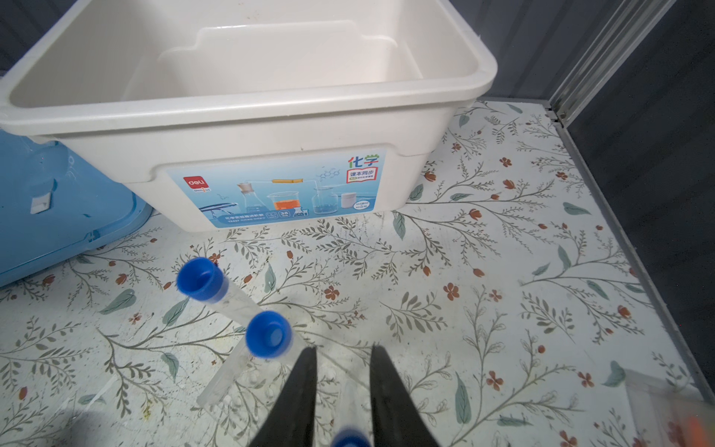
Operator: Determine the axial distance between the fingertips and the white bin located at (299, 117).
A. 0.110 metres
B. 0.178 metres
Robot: A. 0.110 metres
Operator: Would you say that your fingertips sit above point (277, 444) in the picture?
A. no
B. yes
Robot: B. yes
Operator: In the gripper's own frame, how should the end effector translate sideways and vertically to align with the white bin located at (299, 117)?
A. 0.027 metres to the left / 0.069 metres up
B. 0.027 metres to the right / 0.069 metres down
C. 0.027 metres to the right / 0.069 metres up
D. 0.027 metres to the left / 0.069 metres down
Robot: A. 0.027 metres to the left / 0.069 metres up
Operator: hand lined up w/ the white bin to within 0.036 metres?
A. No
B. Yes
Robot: A. No
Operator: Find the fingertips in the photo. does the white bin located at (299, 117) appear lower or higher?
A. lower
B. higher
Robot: B. higher
